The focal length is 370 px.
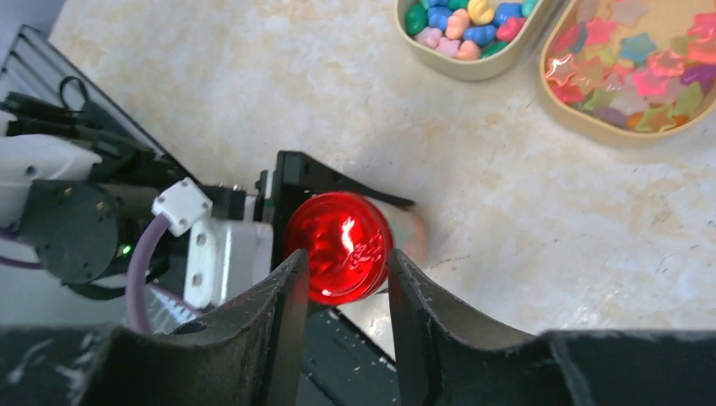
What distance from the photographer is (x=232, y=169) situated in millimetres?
384

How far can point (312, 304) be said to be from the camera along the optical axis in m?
0.24

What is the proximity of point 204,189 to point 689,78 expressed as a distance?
298 mm

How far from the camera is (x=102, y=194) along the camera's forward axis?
19.5 cm

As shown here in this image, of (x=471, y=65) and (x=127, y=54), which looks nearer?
(x=471, y=65)

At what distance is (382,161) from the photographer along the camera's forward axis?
0.33 metres

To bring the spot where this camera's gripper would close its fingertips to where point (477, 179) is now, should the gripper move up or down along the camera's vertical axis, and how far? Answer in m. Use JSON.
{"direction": "up", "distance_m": 0.041}

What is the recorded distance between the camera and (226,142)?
38.9cm

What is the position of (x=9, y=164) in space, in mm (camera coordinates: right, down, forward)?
(-194, -23, 201)

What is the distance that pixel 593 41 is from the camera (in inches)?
10.16

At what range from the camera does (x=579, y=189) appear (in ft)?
0.88

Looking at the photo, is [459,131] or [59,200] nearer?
[59,200]

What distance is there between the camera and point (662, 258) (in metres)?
0.25

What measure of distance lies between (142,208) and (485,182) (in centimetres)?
24.3

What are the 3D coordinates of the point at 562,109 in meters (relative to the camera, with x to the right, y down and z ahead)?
(0.136, -0.064, 0.240)

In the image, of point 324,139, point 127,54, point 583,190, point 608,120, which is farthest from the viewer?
point 127,54

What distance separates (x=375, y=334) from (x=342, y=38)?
27.4cm

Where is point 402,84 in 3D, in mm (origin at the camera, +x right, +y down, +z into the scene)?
(39, -107, 322)

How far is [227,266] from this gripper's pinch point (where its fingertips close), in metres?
0.06

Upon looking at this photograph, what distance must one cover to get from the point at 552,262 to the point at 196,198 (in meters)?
0.25

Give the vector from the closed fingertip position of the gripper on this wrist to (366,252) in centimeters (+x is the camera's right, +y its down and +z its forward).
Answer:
(0.9, 0.5, 4.8)

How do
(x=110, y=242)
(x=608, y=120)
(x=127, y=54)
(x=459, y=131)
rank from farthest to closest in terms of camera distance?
(x=127, y=54) → (x=459, y=131) → (x=608, y=120) → (x=110, y=242)

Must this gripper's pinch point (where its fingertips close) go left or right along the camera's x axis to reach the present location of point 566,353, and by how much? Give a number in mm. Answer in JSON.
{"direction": "right", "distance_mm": 23}

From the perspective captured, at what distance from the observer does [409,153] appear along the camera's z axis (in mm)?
316

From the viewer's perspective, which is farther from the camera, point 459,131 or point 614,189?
point 459,131

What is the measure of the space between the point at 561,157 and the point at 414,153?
112mm

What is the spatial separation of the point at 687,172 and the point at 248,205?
29.1 centimetres
